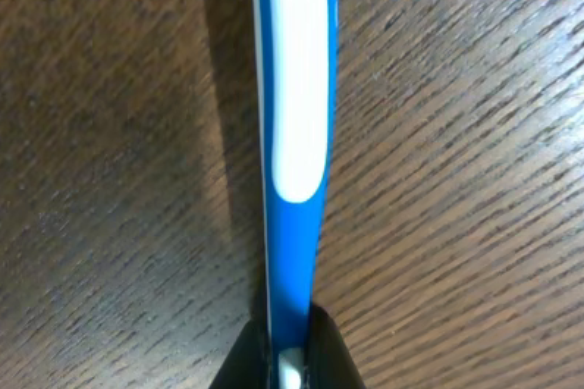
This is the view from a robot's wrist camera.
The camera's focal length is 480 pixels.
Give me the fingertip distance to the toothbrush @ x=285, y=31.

6 cm in a straight line.

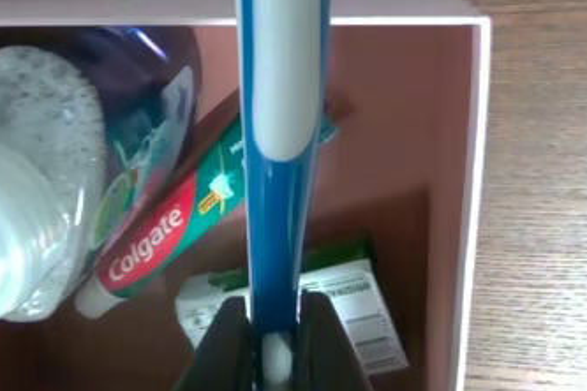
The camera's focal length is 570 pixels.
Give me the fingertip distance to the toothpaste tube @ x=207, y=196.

14 cm in a straight line.

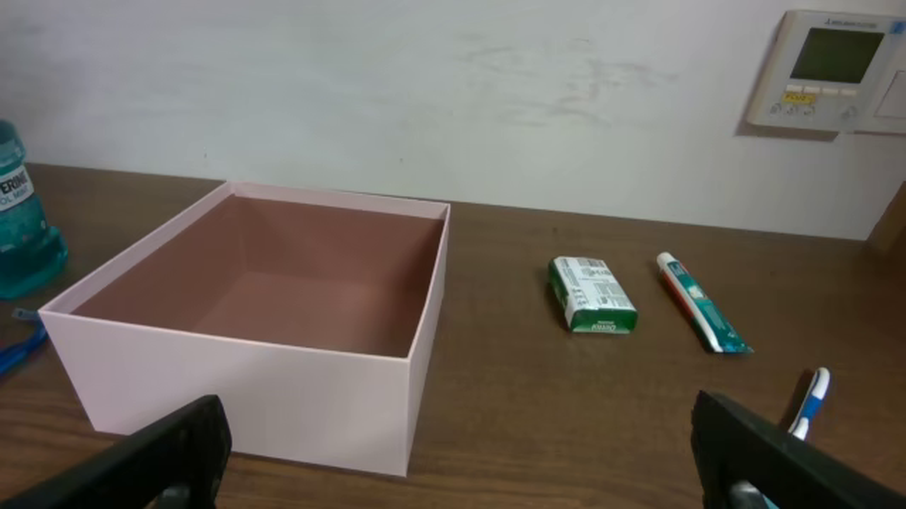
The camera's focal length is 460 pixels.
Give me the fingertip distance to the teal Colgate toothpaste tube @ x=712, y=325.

38 cm in a straight line.

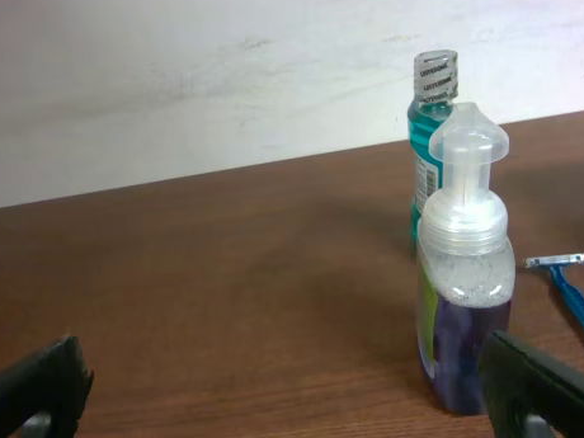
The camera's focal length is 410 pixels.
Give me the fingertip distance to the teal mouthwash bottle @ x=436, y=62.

28 cm in a straight line.

